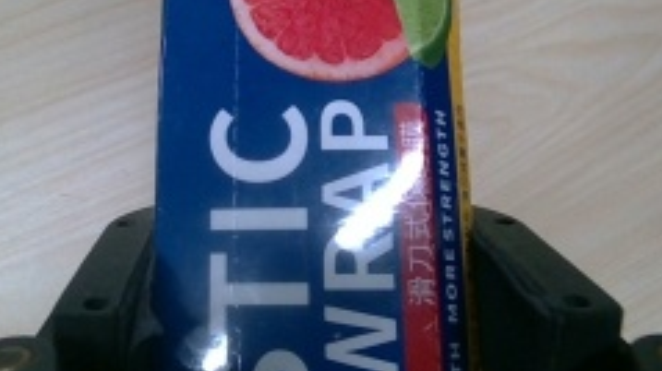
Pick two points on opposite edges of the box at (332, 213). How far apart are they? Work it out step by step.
Physical size: about 4.1 cm
Endpoints: (156, 213), (466, 213)
Size in the image = 466 - 156 = 310 px
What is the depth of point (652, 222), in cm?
27.4
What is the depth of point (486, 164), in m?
0.264
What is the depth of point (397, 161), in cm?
7.9
